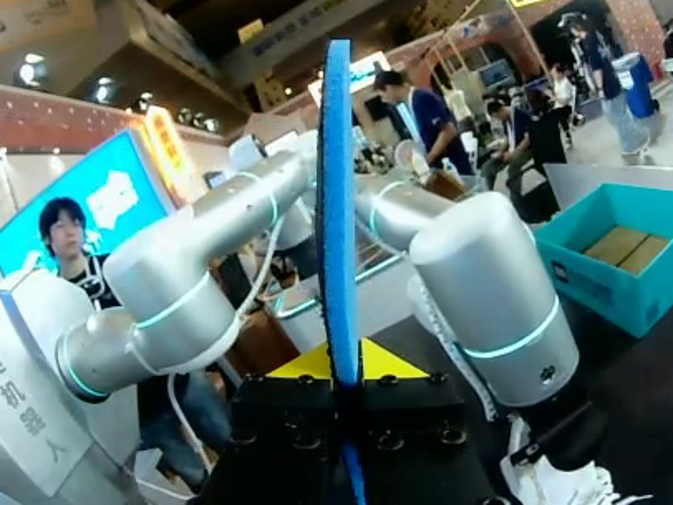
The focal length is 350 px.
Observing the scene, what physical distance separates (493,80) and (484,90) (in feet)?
0.863

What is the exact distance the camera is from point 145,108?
15.180 ft

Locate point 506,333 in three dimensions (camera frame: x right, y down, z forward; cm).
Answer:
(13.1, 6.6, 24.5)

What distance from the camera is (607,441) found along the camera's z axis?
33.8 cm

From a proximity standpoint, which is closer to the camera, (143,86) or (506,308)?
(506,308)

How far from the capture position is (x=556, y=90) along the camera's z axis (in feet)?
13.086

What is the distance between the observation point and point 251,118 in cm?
679.0

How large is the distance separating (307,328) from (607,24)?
6874 mm

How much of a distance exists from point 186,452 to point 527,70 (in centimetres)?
711.7

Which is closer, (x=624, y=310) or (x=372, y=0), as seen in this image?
(x=624, y=310)

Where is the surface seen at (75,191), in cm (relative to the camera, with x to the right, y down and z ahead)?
(-118.5, -23.7, 123.8)

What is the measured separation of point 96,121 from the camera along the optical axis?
332.6 centimetres

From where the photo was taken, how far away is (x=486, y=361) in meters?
0.264

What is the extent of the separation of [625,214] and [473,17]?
631.1cm

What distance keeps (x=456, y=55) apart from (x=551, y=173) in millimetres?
5272

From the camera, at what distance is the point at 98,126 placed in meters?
3.346

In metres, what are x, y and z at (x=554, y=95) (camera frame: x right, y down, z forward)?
(3.281, -2.280, 4.095)

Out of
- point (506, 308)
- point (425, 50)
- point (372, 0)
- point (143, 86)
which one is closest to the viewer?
point (506, 308)

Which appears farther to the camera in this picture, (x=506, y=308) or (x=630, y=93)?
(x=630, y=93)

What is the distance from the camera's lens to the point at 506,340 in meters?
0.247

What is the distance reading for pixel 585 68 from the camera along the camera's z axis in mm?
4518

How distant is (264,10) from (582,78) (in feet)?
20.916

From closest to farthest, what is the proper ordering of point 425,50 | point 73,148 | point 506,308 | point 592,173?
point 506,308
point 592,173
point 73,148
point 425,50
